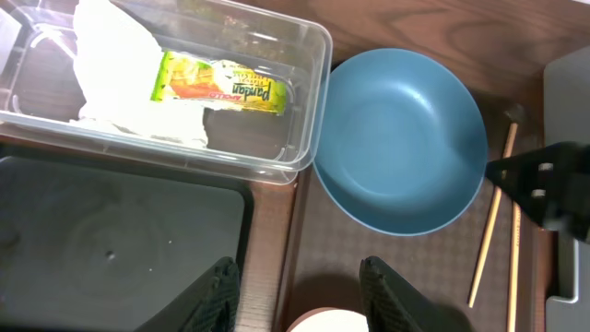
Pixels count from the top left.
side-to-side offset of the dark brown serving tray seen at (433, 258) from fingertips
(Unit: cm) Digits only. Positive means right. 16.1
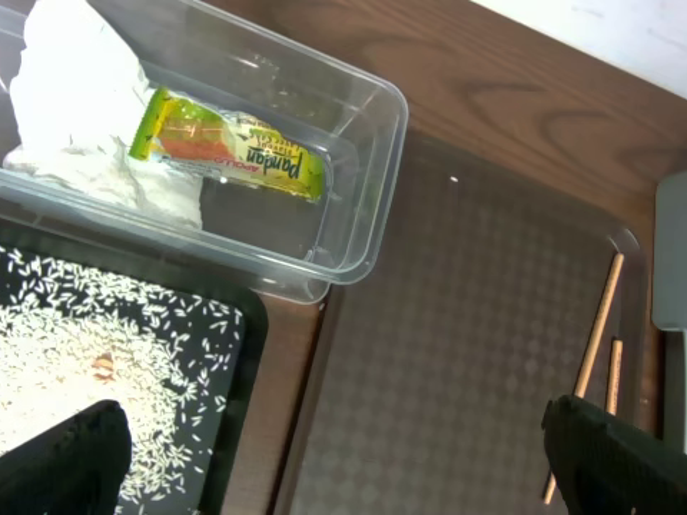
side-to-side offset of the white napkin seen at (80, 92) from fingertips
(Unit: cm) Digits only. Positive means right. -16.4
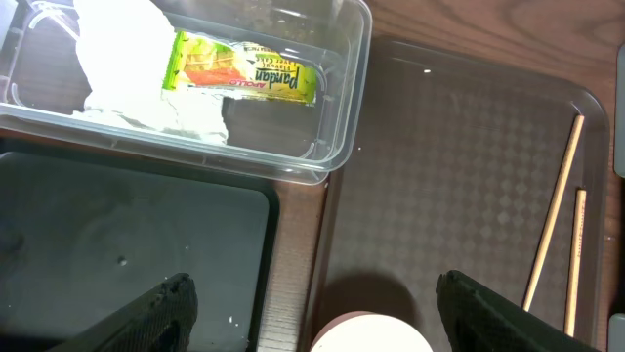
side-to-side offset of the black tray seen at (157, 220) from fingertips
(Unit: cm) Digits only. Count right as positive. -14.8
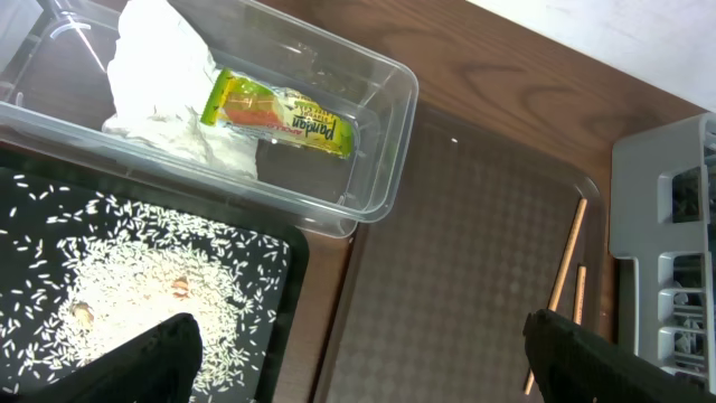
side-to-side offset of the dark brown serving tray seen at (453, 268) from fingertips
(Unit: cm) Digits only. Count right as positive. 9.8
